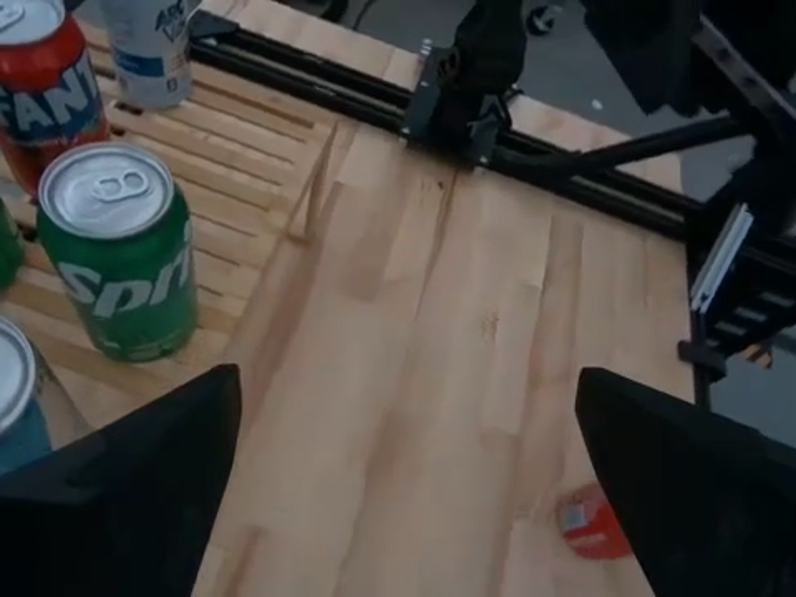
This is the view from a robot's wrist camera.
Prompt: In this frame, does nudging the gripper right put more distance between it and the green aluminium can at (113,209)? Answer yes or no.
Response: yes

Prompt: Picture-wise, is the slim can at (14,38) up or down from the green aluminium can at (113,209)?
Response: up

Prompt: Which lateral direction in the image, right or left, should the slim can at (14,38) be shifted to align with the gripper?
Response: right

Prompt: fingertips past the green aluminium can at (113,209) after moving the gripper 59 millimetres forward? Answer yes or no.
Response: no

